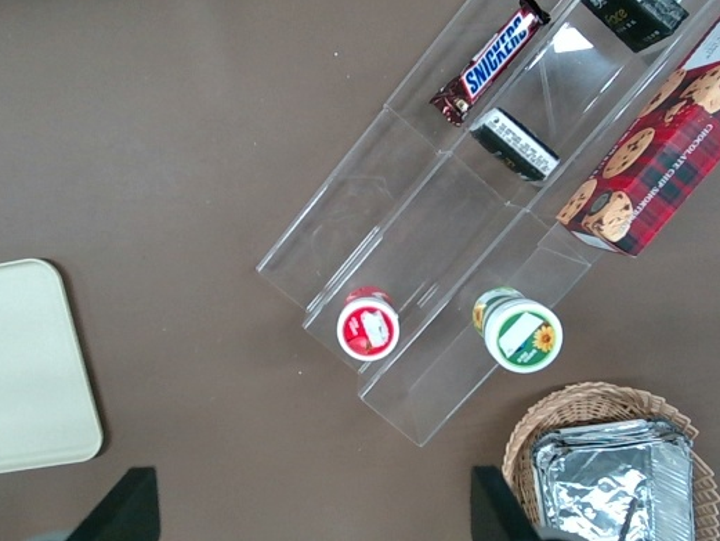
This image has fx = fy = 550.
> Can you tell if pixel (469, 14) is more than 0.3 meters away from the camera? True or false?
True
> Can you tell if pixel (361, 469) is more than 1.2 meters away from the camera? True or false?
False
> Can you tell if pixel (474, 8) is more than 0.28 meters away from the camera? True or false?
True
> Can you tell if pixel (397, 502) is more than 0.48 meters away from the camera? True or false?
True
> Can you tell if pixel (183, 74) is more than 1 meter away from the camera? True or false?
False
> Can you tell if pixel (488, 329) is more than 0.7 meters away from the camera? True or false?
False
